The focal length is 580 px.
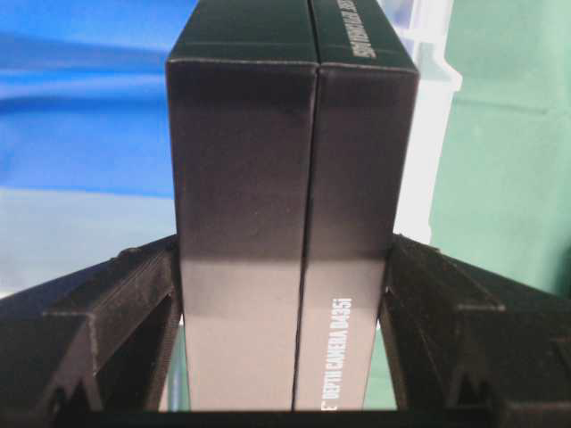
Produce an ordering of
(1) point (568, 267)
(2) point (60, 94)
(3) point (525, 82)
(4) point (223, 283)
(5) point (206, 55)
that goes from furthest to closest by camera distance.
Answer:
(1) point (568, 267), (3) point (525, 82), (2) point (60, 94), (4) point (223, 283), (5) point (206, 55)

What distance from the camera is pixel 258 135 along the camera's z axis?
10.8cm

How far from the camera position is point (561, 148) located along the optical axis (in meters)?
0.439

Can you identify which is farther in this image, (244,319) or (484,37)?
(484,37)

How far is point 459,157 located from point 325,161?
1.160 ft

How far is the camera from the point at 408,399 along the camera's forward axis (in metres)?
0.123

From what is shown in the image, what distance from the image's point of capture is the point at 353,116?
108mm

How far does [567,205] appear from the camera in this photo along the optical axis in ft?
1.492

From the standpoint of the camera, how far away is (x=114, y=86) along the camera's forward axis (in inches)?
15.17

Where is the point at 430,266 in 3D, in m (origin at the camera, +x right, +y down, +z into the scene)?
(0.030, 0.009, 0.116)

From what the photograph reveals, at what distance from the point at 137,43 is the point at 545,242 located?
1.129 ft

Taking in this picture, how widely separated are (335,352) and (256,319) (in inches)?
0.91

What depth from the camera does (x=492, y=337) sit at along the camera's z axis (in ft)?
0.272

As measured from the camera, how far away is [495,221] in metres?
0.459

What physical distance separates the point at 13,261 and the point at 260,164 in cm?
39.8

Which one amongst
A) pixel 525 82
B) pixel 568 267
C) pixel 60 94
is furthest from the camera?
pixel 568 267

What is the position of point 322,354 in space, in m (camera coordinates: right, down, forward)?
(0.010, 0.034, 0.148)

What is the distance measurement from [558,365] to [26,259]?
438 mm

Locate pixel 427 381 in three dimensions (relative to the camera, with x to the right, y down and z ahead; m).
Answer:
(0.030, 0.032, 0.118)

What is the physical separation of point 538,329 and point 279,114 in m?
0.056

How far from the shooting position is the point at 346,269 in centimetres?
13.3

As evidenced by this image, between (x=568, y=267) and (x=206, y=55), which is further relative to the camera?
(x=568, y=267)

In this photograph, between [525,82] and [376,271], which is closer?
[376,271]
